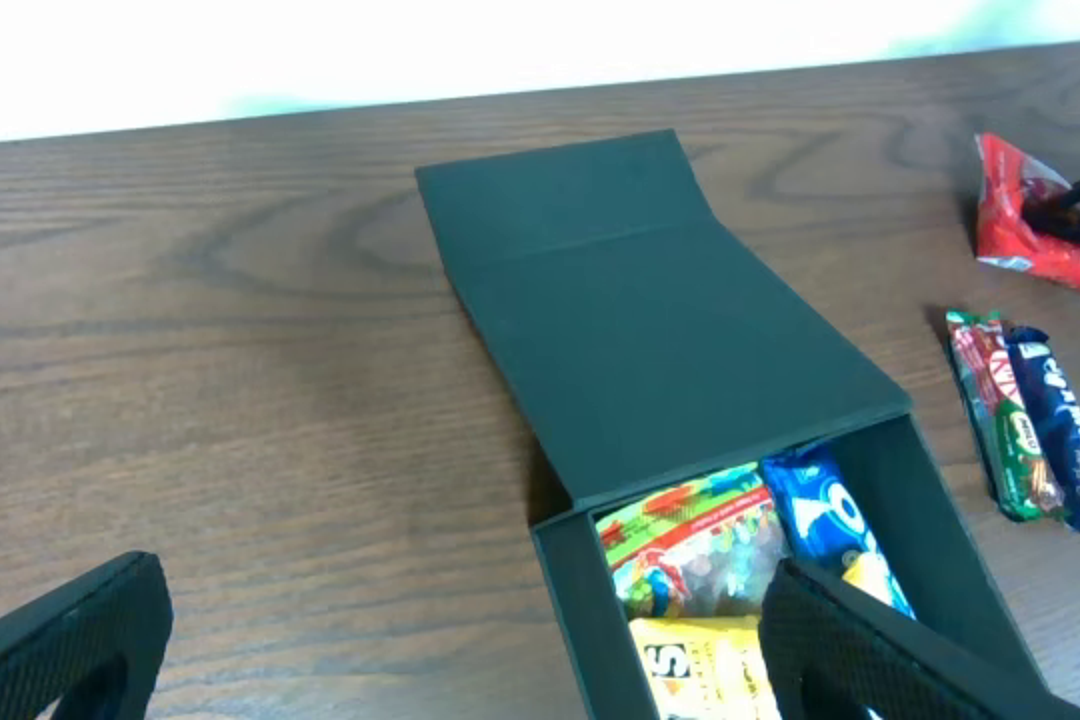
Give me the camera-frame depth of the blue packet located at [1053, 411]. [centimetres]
42.1 centimetres.
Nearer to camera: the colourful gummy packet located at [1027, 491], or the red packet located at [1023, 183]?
The colourful gummy packet.
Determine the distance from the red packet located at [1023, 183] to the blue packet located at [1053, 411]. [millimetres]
184 millimetres.
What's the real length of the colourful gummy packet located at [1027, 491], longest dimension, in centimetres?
13.5 centimetres.
